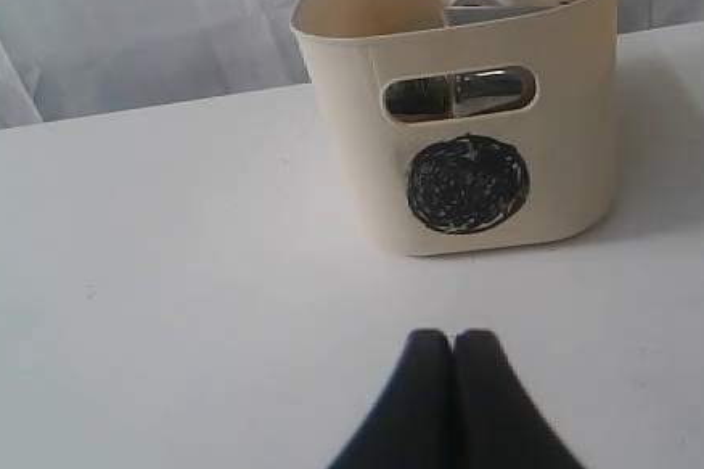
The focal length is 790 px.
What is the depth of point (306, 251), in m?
0.492
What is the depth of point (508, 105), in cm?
41.1
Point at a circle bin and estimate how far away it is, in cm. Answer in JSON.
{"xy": [516, 175], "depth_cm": 42.2}
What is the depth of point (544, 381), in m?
0.363
